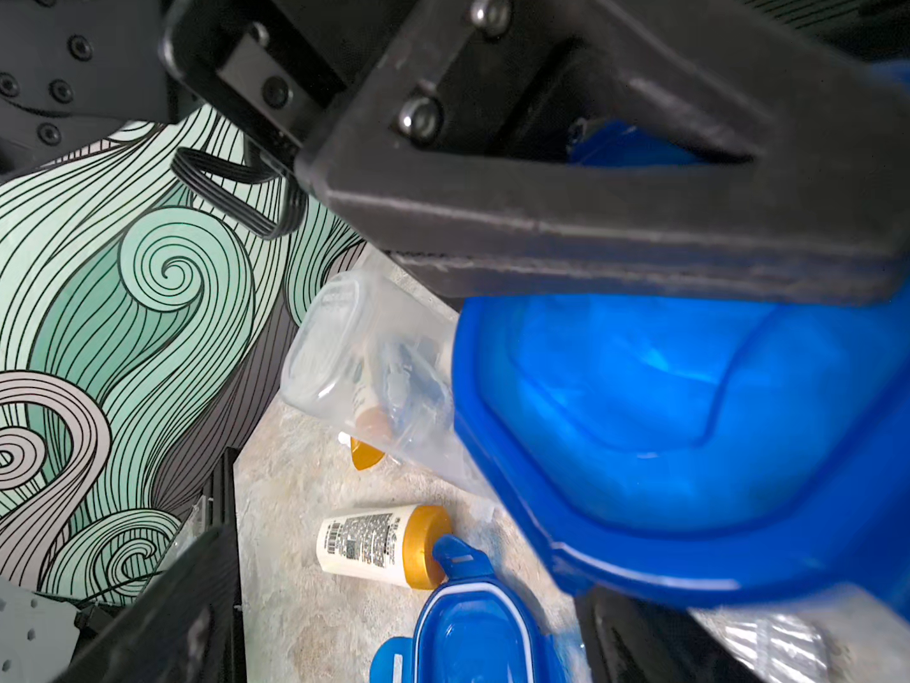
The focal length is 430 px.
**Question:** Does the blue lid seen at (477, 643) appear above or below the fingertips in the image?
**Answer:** Below.

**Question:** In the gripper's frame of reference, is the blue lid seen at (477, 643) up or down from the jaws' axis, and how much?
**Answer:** 5.9 in down.

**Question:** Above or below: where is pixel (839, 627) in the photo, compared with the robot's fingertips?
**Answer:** Below.

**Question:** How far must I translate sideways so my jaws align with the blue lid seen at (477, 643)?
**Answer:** 1.6 in right.

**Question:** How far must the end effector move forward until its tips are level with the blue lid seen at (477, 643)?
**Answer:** 2.3 in.

